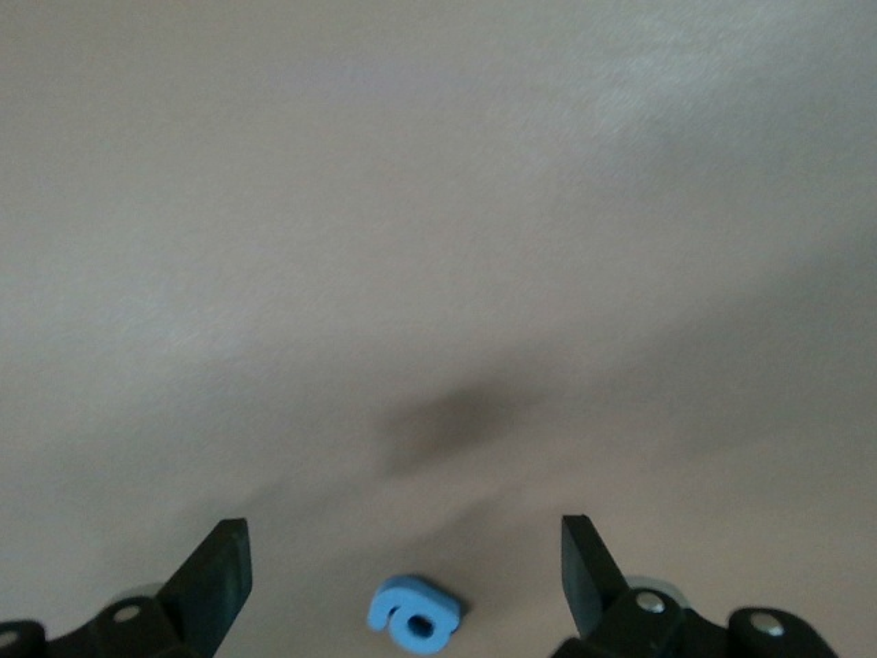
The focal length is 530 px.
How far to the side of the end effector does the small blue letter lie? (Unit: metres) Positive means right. +0.003
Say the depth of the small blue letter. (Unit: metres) 0.212
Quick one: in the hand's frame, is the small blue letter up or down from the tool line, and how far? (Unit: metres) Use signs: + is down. +0.060
